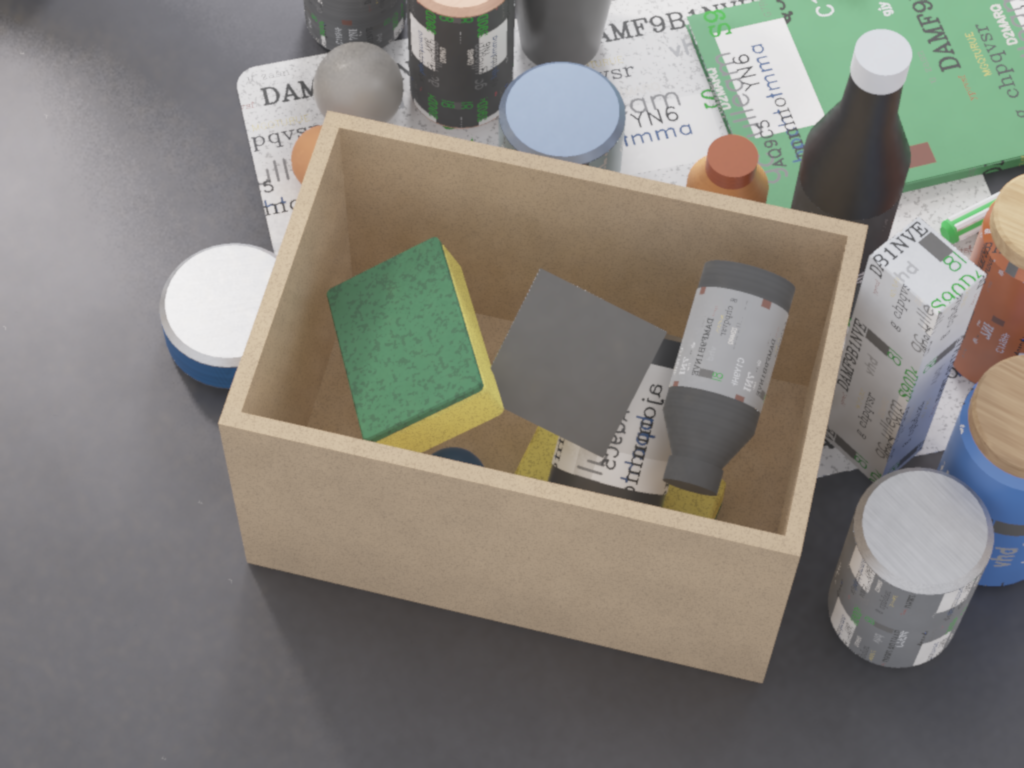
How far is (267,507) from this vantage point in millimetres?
1250

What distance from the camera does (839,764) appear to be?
1271 millimetres

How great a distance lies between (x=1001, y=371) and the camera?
4.013 feet

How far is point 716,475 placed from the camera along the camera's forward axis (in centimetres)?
121.1

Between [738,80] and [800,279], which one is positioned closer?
[800,279]

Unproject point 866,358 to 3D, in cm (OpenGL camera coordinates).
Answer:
(19.4, 1.4, -126.6)

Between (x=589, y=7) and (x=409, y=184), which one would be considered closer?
(x=409, y=184)

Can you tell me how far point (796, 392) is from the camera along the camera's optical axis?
137.9cm

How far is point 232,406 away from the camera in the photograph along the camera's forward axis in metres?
1.18

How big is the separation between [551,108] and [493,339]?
0.15 metres

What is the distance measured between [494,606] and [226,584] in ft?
0.51

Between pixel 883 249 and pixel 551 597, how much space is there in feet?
0.85

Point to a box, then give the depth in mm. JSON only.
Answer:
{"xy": [901, 348], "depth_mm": 1229}

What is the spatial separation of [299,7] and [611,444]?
1.427ft

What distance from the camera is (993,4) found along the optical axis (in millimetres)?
1512

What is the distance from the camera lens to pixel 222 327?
4.454 feet

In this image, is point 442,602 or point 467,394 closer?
point 467,394

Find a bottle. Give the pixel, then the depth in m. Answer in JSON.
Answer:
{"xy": [861, 146], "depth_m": 1.262}

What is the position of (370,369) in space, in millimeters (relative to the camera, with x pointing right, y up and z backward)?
(-75, 8, -1232)
